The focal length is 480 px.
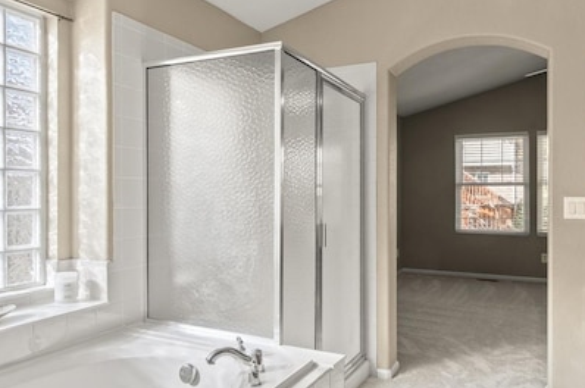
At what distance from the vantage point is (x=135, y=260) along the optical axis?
2423 mm

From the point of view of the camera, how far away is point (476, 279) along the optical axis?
6.52 metres

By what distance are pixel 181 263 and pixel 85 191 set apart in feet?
1.89

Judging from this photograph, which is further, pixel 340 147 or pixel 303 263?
pixel 340 147

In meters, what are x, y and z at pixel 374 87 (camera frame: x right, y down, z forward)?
(0.53, -0.70, 3.10)

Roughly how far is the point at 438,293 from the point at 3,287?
4.73 metres

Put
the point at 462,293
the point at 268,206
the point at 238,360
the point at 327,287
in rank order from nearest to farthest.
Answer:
the point at 238,360 → the point at 268,206 → the point at 327,287 → the point at 462,293

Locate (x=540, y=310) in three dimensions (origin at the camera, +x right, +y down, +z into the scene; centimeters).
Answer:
(251, 118, 481)

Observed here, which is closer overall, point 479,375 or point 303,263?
point 303,263

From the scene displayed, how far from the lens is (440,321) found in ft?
14.6

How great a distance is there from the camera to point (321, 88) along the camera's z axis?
261 cm

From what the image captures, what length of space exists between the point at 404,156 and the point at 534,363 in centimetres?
433

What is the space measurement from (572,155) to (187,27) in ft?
7.47

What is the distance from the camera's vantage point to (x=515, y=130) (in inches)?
256

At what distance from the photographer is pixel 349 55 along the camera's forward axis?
317cm

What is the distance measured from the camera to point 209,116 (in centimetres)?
231

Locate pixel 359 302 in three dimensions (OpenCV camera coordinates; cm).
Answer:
(44, 70, 310)

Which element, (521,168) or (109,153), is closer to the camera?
(109,153)

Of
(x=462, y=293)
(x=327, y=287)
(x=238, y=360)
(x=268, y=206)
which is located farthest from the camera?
(x=462, y=293)

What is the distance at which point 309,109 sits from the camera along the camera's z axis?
247 centimetres

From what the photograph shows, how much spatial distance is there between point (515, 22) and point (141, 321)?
2.64 metres

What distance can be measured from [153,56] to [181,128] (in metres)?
0.47

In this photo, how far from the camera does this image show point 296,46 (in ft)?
10.9
